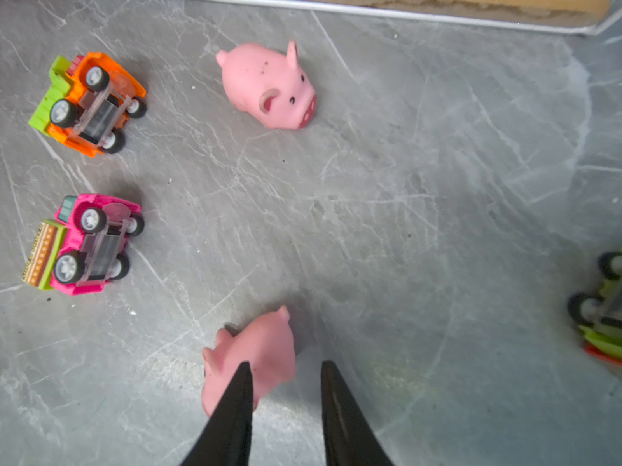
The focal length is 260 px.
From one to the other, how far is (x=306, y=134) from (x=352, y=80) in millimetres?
37

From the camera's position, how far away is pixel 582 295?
130mm

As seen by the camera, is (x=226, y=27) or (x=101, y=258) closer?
(x=101, y=258)

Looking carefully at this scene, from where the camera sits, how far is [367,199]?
5.38 inches

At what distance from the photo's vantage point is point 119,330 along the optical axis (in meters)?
0.13

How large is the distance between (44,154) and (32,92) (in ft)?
0.13

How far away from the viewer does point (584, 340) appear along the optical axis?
13.1cm

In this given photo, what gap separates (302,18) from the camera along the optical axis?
14.5cm

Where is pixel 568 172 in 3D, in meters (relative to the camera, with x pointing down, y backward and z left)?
(-0.027, -0.137, -0.122)

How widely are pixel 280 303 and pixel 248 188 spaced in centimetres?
5.9

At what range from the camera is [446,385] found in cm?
12.9

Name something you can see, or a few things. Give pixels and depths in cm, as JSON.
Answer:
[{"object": "pink pig", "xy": [265, 346], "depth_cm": 11.3}, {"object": "orange car", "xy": [88, 103], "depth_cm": 11.7}, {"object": "pink car", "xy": [84, 244], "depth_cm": 11.0}]

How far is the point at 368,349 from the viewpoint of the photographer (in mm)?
131

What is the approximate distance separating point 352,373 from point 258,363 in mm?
48

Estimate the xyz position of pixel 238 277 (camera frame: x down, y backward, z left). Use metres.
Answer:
(0.022, -0.134, 0.039)

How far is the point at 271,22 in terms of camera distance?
145 mm

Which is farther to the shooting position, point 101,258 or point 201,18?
point 201,18
